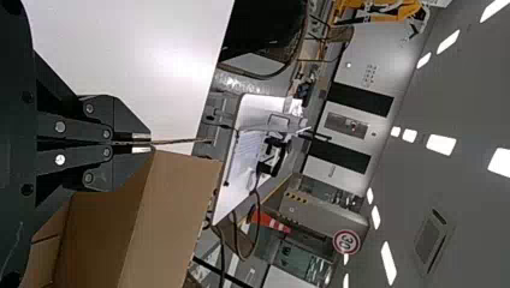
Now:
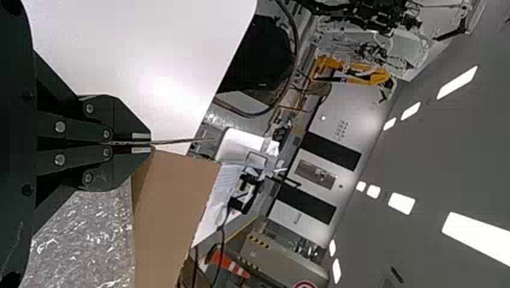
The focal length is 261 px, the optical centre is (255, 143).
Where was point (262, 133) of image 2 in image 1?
[285, 92]
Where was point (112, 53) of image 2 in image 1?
[88, 43]
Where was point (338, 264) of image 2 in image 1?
[377, 211]
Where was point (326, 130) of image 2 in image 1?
[353, 77]
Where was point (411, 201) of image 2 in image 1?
[452, 140]
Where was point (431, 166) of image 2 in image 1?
[474, 100]
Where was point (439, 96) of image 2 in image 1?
[483, 18]
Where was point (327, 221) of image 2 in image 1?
[363, 171]
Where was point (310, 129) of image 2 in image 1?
[336, 79]
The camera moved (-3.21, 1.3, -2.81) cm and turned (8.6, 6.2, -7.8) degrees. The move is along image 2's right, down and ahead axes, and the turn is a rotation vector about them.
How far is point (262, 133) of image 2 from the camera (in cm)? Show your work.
In image 1: (285, 92)
Lens distortion: small
Without the rotation = (285, 92) rotated by (-8.6, -6.2, 7.8) degrees = (260, 134)
Parallax in x = 260 - 262 = -2 px, too small to triangulate
Depth ≈ 448.1 cm
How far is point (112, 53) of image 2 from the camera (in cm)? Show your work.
In image 1: (88, 43)
Lens distortion: small
Without the rotation = (88, 43) rotated by (-8.6, -6.2, 7.8) degrees = (69, 56)
Parallax in x = 69 - 112 = -43 px
Pixels from centre = 69 - 255 = -186 px
Depth = (focal length × move right - pixels from centre × move ahead) / parallax = (261 × (-3.21) - (-186) × (-2.81)) / (-43) = (-837.81 - 522.66) / (-43) = -1360.47 / (-43) = 31.6 cm
